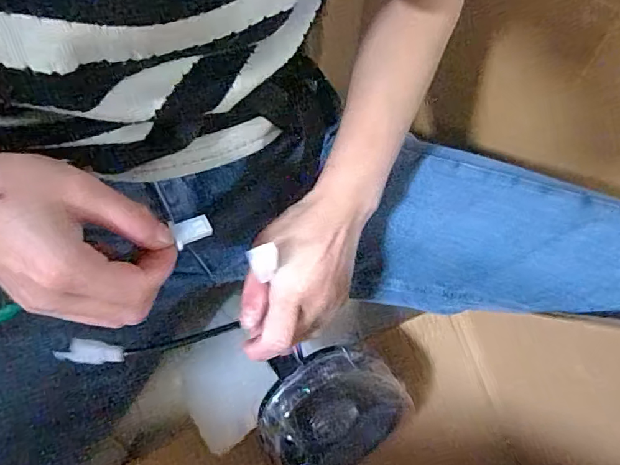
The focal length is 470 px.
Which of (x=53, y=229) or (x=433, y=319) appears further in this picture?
(x=433, y=319)

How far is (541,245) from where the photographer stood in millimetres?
341

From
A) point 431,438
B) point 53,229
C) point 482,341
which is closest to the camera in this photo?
point 53,229

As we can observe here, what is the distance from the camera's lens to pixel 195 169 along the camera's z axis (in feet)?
1.037

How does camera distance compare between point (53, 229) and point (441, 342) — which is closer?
point (53, 229)

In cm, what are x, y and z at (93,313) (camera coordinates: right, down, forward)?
(-10.0, 3.7, 22.1)

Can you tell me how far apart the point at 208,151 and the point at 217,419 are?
22.5cm

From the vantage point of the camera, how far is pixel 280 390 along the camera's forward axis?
36.9 cm

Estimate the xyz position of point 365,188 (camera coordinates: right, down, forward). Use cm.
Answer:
(3.8, -3.0, 31.6)

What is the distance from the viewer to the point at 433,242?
37.4cm

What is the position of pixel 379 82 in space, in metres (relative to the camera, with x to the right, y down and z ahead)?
(0.046, -0.100, 0.311)

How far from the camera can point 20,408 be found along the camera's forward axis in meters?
0.334

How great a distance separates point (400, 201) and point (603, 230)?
0.148 m

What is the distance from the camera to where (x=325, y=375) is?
368 mm

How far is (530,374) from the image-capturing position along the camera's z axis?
42.4 cm

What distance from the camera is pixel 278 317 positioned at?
0.944ft

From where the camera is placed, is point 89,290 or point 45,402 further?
point 45,402

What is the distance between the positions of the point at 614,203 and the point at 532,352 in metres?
0.151

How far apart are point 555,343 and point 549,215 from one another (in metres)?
0.120

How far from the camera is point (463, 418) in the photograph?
482mm

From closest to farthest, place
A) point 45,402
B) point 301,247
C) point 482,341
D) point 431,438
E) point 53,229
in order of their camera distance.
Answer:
point 53,229, point 301,247, point 45,402, point 482,341, point 431,438

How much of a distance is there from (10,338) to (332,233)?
245 millimetres

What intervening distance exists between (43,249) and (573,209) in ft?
1.111
